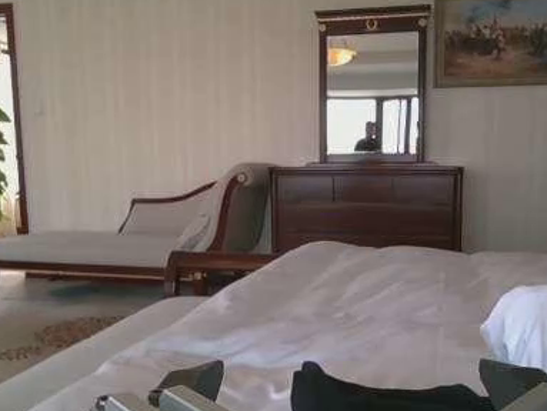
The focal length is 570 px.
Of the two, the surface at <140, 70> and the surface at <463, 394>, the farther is the surface at <140, 70>.
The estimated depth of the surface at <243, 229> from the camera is 3.4 m.
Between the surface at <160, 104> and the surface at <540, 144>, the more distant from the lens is the surface at <160, 104>.
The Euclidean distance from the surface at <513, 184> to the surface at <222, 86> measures 2.0 m.
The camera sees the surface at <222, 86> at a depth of 3.8 m.
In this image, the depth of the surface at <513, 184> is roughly 3.4 m.
